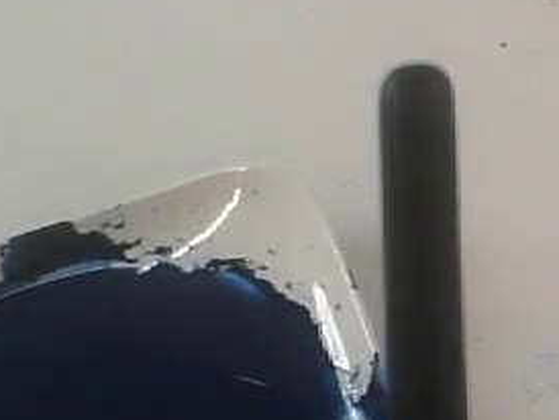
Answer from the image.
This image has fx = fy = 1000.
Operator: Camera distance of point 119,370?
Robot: 37.0 centimetres.
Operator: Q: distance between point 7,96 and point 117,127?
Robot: 6.8 centimetres.
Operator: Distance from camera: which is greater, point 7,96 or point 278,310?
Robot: Point 7,96.
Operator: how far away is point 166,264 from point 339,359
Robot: 9.0 centimetres.
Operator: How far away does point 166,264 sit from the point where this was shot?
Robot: 39.2 centimetres.
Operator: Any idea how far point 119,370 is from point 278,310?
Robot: 6.1 centimetres.
